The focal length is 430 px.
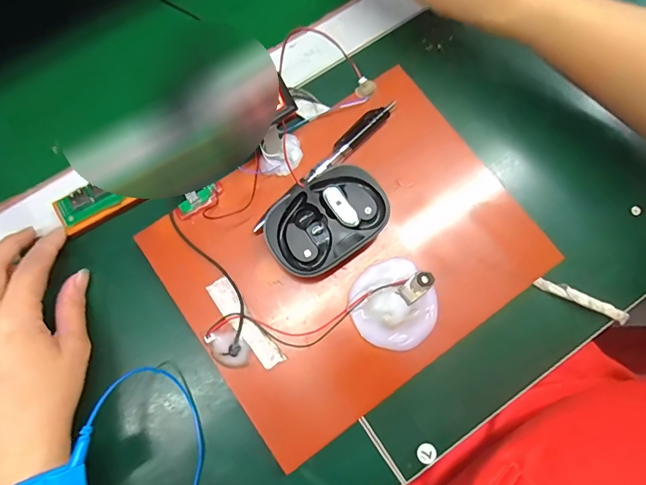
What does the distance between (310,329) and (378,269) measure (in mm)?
65

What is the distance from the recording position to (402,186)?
0.329 m

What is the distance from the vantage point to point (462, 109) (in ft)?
1.368

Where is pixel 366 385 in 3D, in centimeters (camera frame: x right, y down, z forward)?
(3.1, 10.2, 30.3)

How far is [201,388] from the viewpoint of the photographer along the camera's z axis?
1.017ft

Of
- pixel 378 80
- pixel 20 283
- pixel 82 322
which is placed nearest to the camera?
pixel 20 283

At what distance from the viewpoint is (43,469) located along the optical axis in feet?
0.806

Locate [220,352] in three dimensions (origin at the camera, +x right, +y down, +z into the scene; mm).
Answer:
(-72, 77, 298)

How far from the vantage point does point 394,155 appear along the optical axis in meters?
0.332

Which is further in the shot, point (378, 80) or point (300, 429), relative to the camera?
point (378, 80)

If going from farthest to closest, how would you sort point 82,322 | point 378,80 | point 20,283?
point 378,80
point 82,322
point 20,283

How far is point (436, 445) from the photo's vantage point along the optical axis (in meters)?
0.301

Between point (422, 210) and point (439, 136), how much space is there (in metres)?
0.061

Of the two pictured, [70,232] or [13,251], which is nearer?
[13,251]

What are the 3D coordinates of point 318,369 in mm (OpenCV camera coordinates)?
(-3, 90, 302)

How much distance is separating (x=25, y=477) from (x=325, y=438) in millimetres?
179

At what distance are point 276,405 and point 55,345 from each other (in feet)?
0.490

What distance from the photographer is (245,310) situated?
1.006ft

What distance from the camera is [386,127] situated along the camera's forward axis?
1.092 ft

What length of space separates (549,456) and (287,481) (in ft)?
0.556

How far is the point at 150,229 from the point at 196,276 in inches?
2.03

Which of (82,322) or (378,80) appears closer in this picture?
(82,322)

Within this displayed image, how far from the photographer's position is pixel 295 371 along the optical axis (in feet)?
0.988
